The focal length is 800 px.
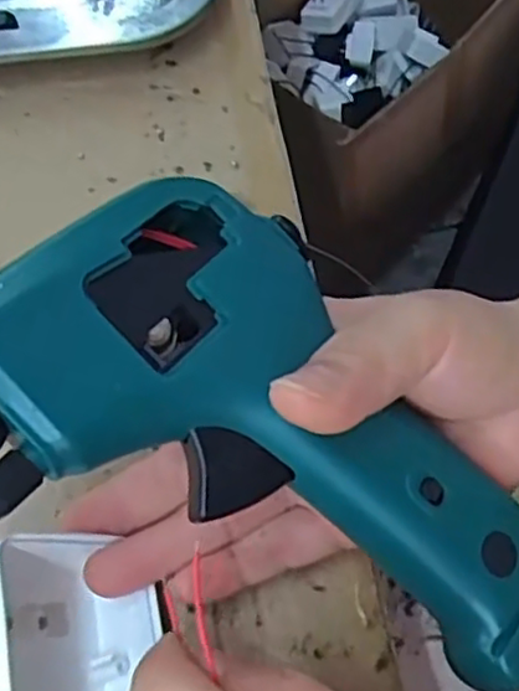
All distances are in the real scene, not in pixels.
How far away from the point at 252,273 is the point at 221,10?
186 millimetres

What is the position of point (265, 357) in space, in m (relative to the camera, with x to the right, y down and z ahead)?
(0.001, 0.003, 0.206)

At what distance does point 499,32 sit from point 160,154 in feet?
2.376

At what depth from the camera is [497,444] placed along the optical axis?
23.8cm

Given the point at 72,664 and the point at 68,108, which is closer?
the point at 72,664

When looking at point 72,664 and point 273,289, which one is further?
point 72,664

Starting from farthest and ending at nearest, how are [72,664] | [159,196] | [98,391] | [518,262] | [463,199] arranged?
[463,199], [518,262], [72,664], [159,196], [98,391]

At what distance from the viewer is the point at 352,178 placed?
867mm

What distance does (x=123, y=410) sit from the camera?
19.0 cm

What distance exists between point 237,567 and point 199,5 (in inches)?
9.10

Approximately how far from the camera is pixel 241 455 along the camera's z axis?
0.205 meters

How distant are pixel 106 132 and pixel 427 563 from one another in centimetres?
21.6

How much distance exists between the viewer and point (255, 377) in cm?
20.5

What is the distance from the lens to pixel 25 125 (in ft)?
1.097

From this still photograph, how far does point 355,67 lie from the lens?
1.051 metres

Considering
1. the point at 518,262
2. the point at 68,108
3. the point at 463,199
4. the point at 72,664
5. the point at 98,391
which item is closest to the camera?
the point at 98,391

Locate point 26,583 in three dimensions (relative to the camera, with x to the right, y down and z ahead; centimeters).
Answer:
(-6.9, 7.1, 24.0)

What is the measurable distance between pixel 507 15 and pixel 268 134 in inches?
27.42

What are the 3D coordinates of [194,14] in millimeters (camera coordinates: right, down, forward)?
(-27, -140, 334)

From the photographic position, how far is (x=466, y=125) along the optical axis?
1004 mm

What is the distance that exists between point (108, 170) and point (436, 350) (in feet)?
0.567

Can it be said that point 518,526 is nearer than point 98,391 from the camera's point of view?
No

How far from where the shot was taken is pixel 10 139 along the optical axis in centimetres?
33.2
